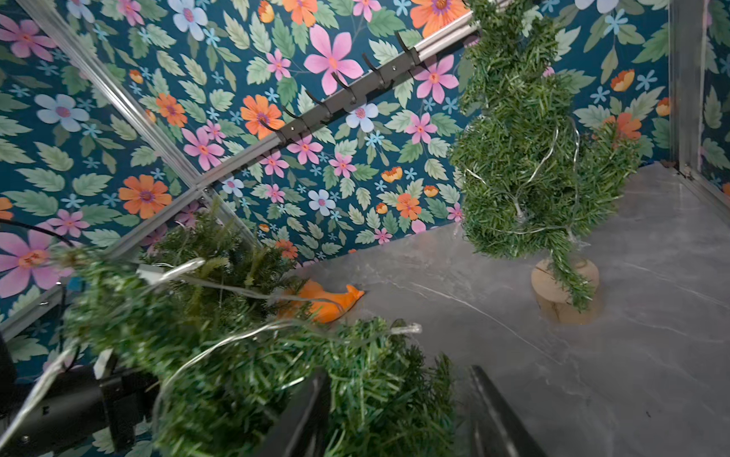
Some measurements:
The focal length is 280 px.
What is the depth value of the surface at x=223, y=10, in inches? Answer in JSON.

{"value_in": 24.8}

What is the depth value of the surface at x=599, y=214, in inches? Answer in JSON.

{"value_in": 11.7}

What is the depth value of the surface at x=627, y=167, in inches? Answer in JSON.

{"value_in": 10.9}

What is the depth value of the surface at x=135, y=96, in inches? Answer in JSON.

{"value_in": 33.1}

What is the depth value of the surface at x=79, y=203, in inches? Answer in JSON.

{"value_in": 28.8}

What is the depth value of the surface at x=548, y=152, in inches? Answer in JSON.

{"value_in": 10.4}

